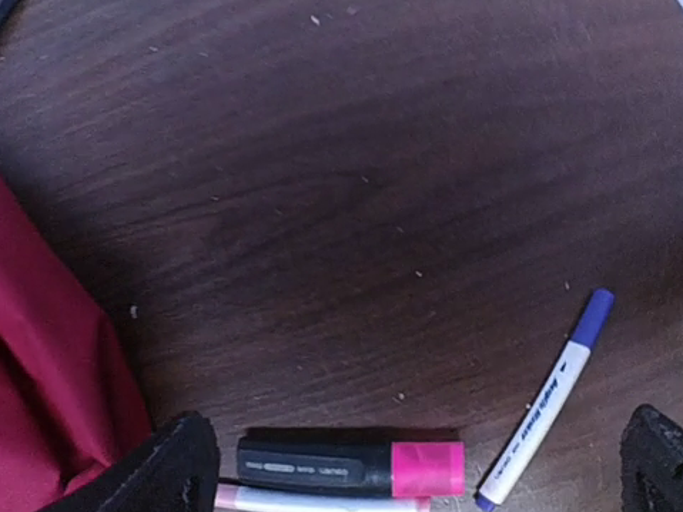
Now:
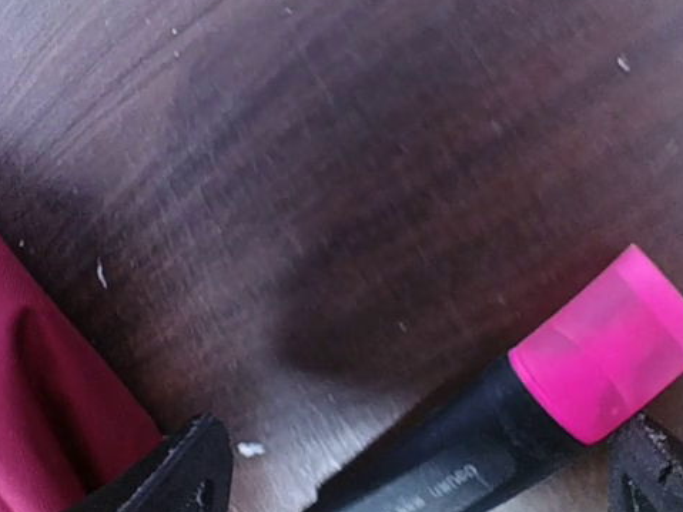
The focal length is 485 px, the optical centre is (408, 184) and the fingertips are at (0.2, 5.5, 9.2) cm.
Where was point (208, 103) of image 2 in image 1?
[227, 242]
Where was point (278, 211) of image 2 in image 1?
[253, 304]
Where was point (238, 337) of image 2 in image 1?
[215, 359]
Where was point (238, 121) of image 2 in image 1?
[240, 257]
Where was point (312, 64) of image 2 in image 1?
[284, 241]
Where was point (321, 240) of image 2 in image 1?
[271, 322]
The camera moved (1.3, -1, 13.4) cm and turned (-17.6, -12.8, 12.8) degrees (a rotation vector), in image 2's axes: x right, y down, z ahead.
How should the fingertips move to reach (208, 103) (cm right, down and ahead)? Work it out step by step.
Match in image 1: (227, 242)
Lens distortion: noticeable, but triangulation still works here
Corrected for the turn = (227, 242) rotated by (17.6, 12.8, -12.8) degrees = (342, 118)
Parallax in x = 342 - 208 = 134 px
Pixels from centre = 342 - 408 = -66 px
Depth = (focal length * move right - pixels from centre * move ahead) / parallax = (485 * 1.3 - (-66) * 13.4) / 134 = (630.5 - (-884.4)) / 134 = 1514.9 / 134 = 11.3 cm
Right of the camera: about -5.0 cm
Down from the camera: about -2.0 cm
Offset = (right, down, depth) - fingertips = (-5.0, -2.0, 11.3) - (0.2, 5.5, 9.2) = (-5.2, -7.5, 2.1) cm
Between the fingers? no
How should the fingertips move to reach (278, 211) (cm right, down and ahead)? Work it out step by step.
Match in image 1: (253, 304)
Lens distortion: too large to triangulate
Depth: about 11.0 cm
Right of the camera = (x - centre x) * depth / focal length = (278 - 408) * 11.0 / 485 = -2.9 cm
Down from the camera = (y - centre y) * depth / focal length = (211 - 184) * 11.0 / 485 = 0.6 cm
Offset = (right, down, depth) - fingertips = (-2.9, 0.6, 11.0) - (0.2, 5.5, 9.2) = (-3.1, -4.9, 1.8) cm
Between the fingers? no
